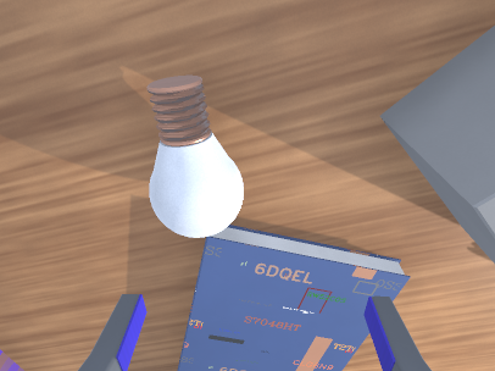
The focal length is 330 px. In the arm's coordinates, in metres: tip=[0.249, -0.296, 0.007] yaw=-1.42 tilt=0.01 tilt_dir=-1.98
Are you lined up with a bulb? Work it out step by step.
Bulb: pixel (190, 162)
Where the gripper would land: (253, 197)
Error right in the image ~ -0.030 m
Error up in the image ~ 0.044 m
Image right, in the arm's axes = (cos(yaw), sin(yaw)) = (cos(-1.42), sin(-1.42)) = (0.150, -0.989)
Image up, in the arm's axes = (-sin(yaw), cos(yaw)) = (0.989, 0.150)
Move = error right * image right + error up * image up = -0.030 * (0.150, -0.989) + 0.044 * (0.989, 0.150) = (0.039, 0.036) m
New position = tip + move = (0.249, -0.296) + (0.039, 0.036) = (0.288, -0.260) m
Distance to move = sqrt(0.039**2 + 0.036**2) = 0.053 m
Lined up (within 0.02 m)? 0.053 >= 0.02, so no
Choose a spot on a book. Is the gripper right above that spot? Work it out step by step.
Book: pixel (277, 319)
Where the gripper would land: (253, 197)
Error right in the image ~ 0.018 m
Error up in the image ~ -0.097 m
Image right, in the arm's axes = (cos(yaw), sin(yaw)) = (cos(-1.42), sin(-1.42)) = (0.150, -0.989)
Image up, in the arm's axes = (-sin(yaw), cos(yaw)) = (0.989, 0.150)
Move = error right * image right + error up * image up = 0.018 * (0.150, -0.989) + (-0.097) * (0.989, 0.150) = (-0.093, -0.032) m
New position = tip + move = (0.249, -0.296) + (-0.093, -0.032) = (0.156, -0.328) m
Distance to move = sqrt((-0.093)**2 + (-0.032)**2) = 0.098 m
Lined up (within 0.02 m)? 0.098 >= 0.02, so no
